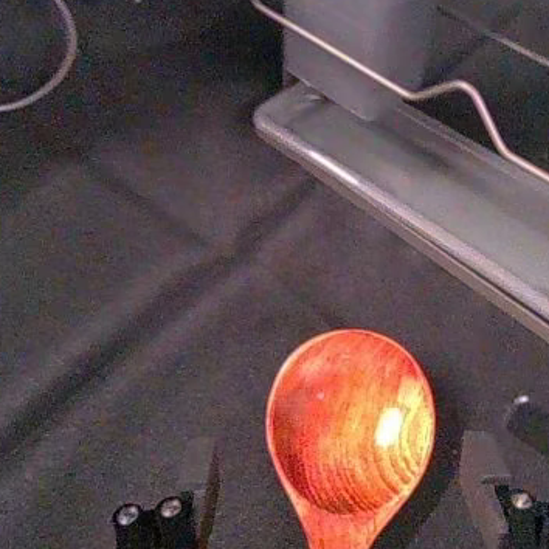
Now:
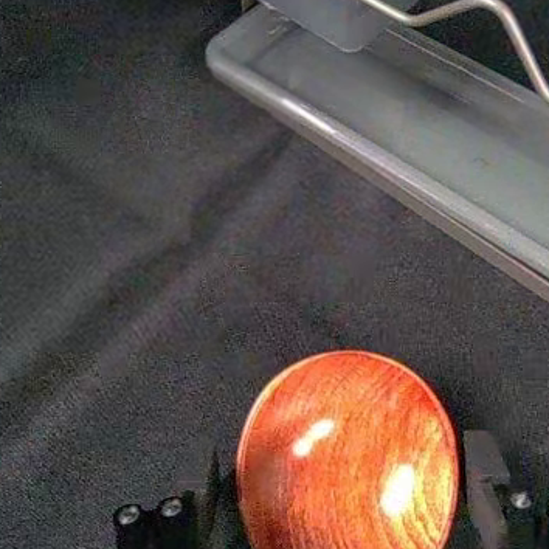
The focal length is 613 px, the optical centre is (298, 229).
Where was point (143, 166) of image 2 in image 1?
[199, 198]
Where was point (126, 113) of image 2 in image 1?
[187, 158]
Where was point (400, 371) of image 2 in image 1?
[394, 347]
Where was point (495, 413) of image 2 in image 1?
[467, 393]
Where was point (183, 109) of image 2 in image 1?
[233, 158]
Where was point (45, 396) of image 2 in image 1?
[117, 361]
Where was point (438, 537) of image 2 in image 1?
[417, 470]
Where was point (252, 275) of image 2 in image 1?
[281, 282]
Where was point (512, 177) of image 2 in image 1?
[486, 221]
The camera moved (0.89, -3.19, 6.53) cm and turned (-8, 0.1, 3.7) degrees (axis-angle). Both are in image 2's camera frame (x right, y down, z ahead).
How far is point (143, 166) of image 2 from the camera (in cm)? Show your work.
Same point in image 1: (199, 198)
Lens distortion: small
With the camera's turn undone = (199, 198) rotated by (8, -0.1, -3.7) degrees = (192, 118)
Disparity in x = 192 - 143 = 49 px
Pixels from centre = 192 - 298 = -106 px
Depth = (focal length × move right - pixels from centre × move ahead) / disparity = (613 × 0.89 - (-106) × 6.53) / 49 = (545.57 - (-692.18)) / 49 = 1237.75 / 49 = 25.3 cm
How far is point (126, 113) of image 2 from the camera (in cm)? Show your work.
Same point in image 1: (187, 158)
Lens distortion: small
With the camera's turn undone = (187, 158) rotated by (8, -0.1, -3.7) degrees = (176, 77)
Disparity in x = 176 - 126 = 50 px
Pixels from centre = 176 - 298 = -122 px
Depth = (focal length × move right - pixels from centre × move ahead) / disparity = (613 × 0.89 - (-122) × 6.53) / 50 = (545.57 - (-796.66)) / 50 = 1342.23 / 50 = 26.8 cm
